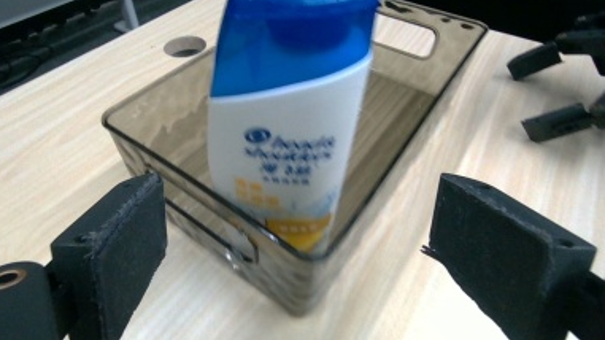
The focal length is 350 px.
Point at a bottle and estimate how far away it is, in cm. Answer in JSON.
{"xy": [292, 57], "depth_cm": 10.3}
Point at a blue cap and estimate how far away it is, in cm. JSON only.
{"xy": [297, 23], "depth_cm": 9.7}
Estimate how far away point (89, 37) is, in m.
1.741
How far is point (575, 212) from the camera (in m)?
0.250
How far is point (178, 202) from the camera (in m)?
0.207
